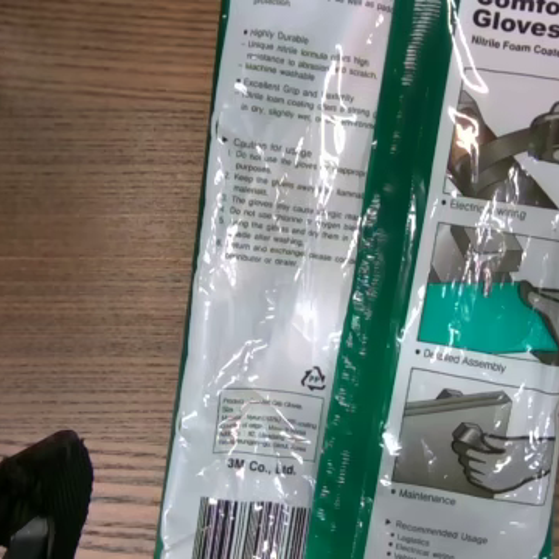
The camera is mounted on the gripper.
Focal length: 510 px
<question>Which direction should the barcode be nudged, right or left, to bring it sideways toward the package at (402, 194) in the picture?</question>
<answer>Right</answer>
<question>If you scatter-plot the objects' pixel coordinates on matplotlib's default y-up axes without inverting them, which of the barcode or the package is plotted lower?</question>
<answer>The package</answer>
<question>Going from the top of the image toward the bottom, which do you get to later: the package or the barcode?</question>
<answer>The barcode</answer>
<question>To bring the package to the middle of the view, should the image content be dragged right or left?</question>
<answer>Left</answer>
